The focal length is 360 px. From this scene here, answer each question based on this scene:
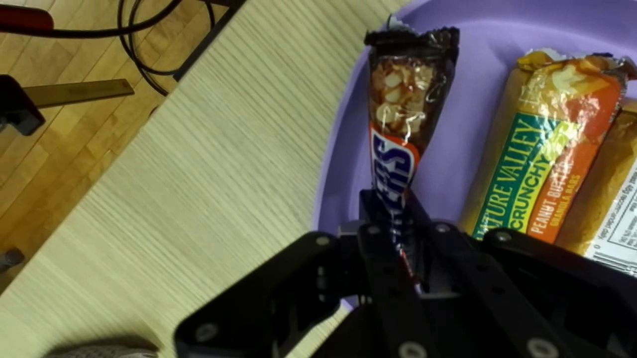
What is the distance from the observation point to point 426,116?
13.2cm

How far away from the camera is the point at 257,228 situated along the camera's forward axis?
22.9 centimetres

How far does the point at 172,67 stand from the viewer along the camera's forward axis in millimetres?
962

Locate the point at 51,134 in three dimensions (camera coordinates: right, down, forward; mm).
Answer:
(-828, -124, 1113)

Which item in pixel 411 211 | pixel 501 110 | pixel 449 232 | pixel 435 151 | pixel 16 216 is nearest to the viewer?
pixel 449 232

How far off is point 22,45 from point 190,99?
1181mm

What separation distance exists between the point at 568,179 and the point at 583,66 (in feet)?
0.152

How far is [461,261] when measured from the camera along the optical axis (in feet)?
0.328

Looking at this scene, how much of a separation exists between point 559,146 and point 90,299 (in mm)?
320

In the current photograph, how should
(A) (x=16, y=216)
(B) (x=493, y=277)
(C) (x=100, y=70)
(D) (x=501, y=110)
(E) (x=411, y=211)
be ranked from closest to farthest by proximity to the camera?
1. (B) (x=493, y=277)
2. (E) (x=411, y=211)
3. (D) (x=501, y=110)
4. (C) (x=100, y=70)
5. (A) (x=16, y=216)

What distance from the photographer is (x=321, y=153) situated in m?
0.205

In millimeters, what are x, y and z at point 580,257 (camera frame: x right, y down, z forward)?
(76, 25, 107)

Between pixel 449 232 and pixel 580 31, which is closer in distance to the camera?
pixel 449 232

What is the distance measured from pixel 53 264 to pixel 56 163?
1.086 m

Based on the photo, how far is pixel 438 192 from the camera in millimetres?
200

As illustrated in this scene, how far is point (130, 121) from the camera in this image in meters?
1.041

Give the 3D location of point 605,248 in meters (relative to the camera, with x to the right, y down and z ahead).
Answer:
(0.128, 0.033, 0.164)

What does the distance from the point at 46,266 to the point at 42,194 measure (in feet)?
3.853

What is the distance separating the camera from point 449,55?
12.5 centimetres

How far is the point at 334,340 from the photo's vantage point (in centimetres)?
8.1

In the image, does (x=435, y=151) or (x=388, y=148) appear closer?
(x=388, y=148)

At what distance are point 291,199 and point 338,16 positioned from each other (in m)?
0.104

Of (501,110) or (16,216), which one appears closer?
(501,110)
